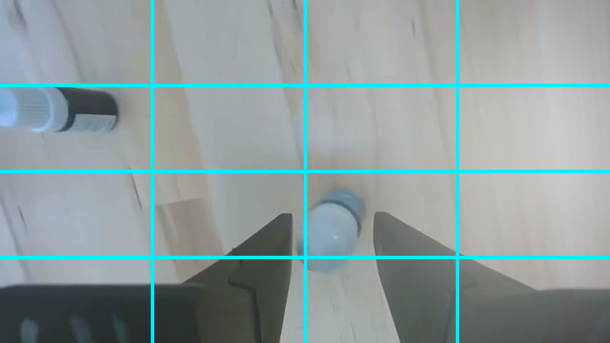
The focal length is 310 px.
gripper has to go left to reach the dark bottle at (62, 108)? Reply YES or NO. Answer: YES.
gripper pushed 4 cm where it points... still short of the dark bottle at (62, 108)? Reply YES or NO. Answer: NO.
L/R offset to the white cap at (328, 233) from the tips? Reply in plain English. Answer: Should be 0.4 cm left.
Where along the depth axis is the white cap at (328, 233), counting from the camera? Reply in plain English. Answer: It's roughly 9.4 cm from the lens.
